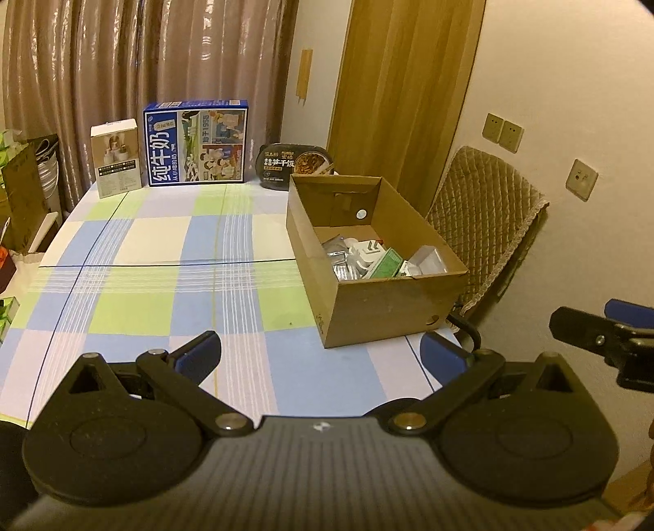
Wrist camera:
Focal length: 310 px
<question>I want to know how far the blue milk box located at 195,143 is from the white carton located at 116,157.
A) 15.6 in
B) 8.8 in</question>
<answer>B</answer>
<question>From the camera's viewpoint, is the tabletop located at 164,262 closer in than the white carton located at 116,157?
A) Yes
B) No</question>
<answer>A</answer>
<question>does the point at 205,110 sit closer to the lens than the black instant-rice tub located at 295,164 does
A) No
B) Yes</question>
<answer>B</answer>
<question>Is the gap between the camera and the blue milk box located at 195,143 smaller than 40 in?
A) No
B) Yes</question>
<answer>B</answer>
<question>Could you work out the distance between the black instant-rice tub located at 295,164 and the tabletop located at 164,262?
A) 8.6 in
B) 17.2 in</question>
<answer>B</answer>
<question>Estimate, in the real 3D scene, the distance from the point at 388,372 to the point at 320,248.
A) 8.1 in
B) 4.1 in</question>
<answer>A</answer>
